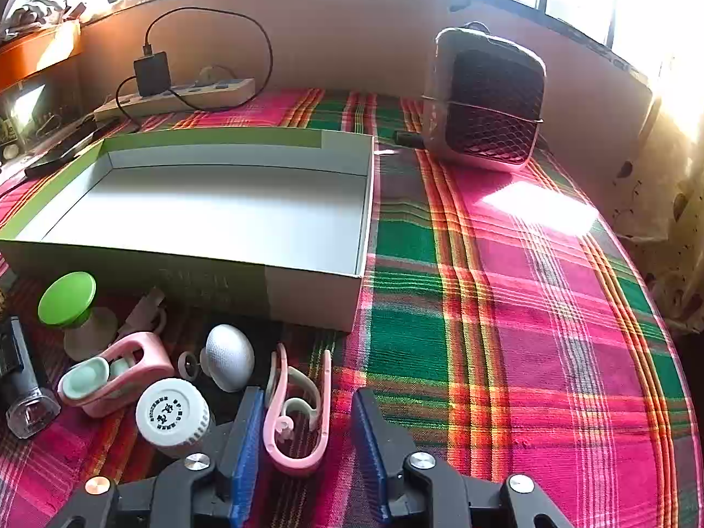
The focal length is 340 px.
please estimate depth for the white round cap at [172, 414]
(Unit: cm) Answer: 10.7cm
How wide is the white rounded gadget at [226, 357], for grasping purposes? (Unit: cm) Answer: 2.0cm
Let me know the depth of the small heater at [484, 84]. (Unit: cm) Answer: 19.9cm
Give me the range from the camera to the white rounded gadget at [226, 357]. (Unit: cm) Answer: 11.8cm
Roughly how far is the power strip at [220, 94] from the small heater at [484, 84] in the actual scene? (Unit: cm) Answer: 32.1cm
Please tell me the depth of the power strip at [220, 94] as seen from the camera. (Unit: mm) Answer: 362mm
